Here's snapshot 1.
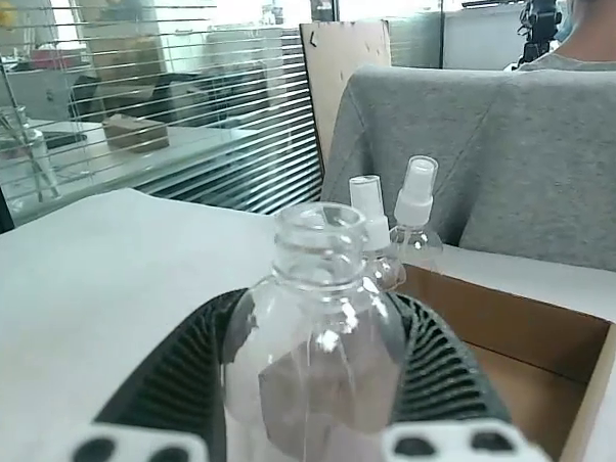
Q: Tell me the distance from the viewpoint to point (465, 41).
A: The camera is 2466 mm from point (465, 41).
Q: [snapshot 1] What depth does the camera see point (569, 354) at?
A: The camera is 302 mm from point (569, 354).
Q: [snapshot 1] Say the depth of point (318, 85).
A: Maybe 1275 mm.
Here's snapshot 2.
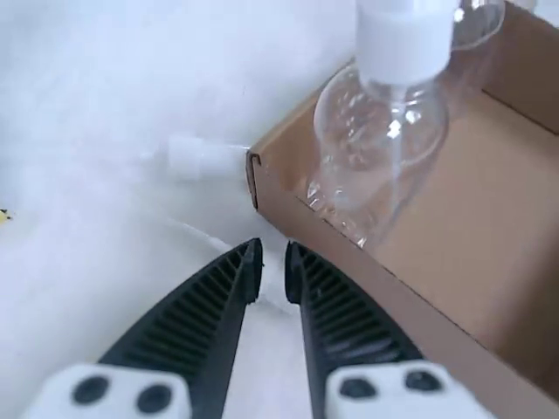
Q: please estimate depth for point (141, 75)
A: Close to 254 mm.
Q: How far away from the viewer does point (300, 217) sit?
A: That's 172 mm.
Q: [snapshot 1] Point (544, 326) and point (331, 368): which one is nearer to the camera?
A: I'd say point (331, 368).
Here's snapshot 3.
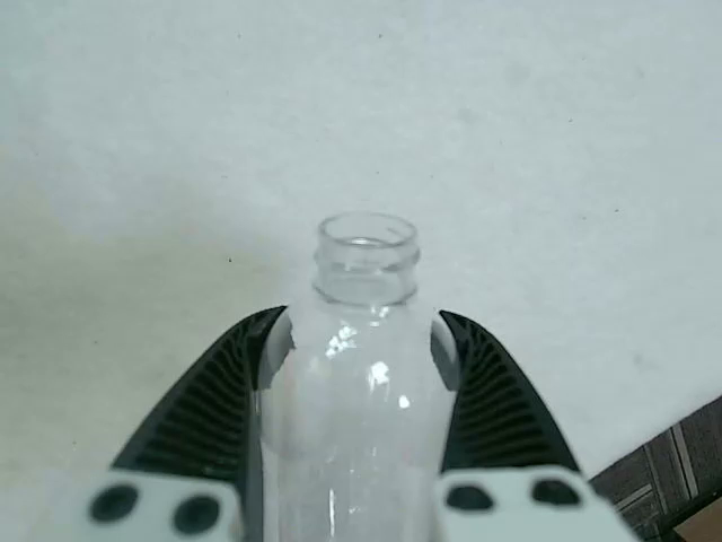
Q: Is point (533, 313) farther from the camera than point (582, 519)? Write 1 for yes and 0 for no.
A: 1
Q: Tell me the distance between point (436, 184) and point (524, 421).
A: My estimate is 100 mm.
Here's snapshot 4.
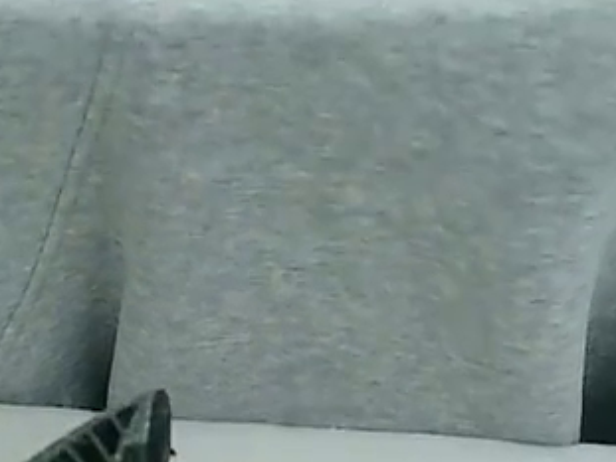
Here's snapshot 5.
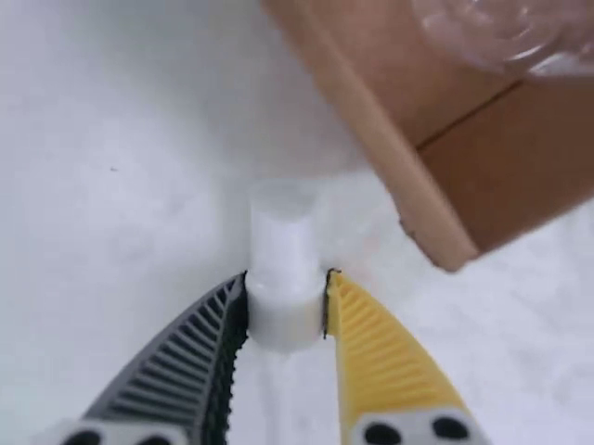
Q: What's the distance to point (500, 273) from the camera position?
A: Its depth is about 131 mm.
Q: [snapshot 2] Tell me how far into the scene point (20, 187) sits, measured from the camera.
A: Looks like 212 mm.
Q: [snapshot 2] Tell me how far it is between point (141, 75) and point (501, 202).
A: I get 231 mm.
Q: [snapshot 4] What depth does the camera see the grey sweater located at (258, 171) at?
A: That's 303 mm.
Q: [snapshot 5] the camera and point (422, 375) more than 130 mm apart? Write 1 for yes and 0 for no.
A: 0
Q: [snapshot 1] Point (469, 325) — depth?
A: Maybe 343 mm.
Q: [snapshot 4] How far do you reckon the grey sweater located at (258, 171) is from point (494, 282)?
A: The distance is about 89 mm.
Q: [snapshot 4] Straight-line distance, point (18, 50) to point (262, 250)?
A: Somewhere around 107 mm.
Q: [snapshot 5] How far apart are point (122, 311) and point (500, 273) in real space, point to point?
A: That's roughly 120 mm.
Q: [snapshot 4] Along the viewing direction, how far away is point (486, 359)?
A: I'd estimate 325 mm.
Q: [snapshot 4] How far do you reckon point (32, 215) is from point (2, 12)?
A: Best guess: 76 mm.
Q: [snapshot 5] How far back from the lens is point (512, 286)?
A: 133 mm.
